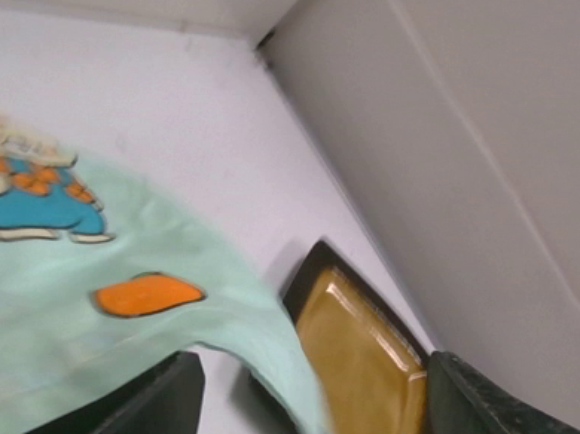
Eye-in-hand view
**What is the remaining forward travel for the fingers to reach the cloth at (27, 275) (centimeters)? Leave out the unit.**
12.2

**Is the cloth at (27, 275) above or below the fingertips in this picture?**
above

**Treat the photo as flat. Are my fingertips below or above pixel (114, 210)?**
below

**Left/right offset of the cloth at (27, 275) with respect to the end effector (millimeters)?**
left: 157

